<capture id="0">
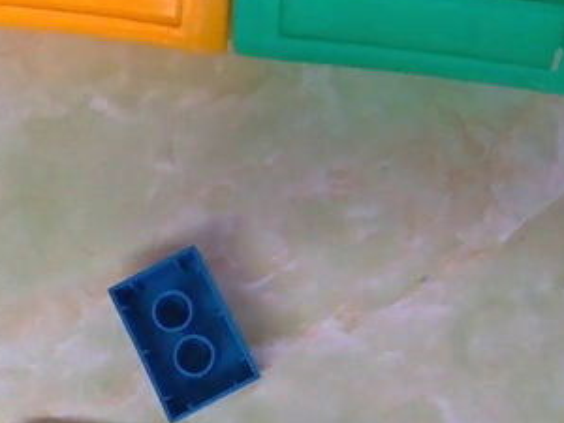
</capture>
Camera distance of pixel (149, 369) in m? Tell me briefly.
Pixel (149, 369) sits about 0.230 m away.
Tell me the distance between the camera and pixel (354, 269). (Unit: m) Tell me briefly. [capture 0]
About 0.259 m.
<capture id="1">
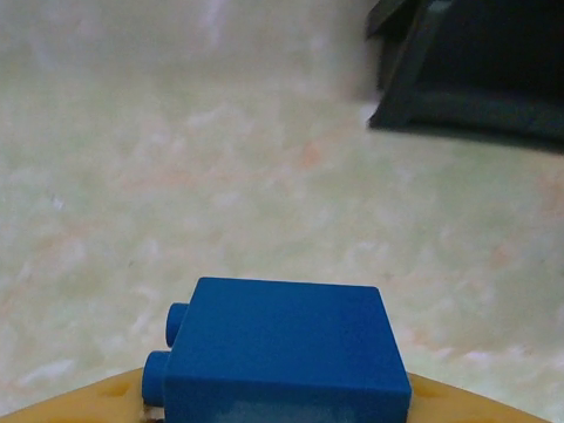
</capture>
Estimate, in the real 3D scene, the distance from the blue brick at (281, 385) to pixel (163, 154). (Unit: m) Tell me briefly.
Somewhere around 0.184 m.
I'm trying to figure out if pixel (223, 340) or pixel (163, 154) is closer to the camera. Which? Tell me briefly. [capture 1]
Going with pixel (223, 340).
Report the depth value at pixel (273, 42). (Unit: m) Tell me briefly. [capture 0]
I'd estimate 0.239 m.
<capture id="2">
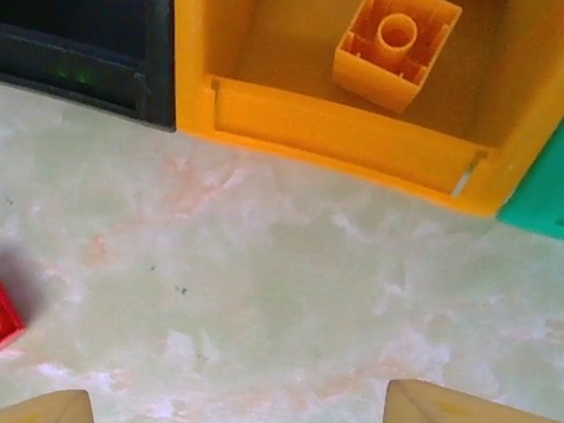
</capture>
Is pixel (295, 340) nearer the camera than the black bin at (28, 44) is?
No.
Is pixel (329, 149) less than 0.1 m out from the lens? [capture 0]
No.
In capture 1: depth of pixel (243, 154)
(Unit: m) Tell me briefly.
0.240 m or so.
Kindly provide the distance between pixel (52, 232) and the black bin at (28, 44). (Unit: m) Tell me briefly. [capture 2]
Estimated: 0.084 m.
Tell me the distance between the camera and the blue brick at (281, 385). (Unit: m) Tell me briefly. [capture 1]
0.069 m or so.
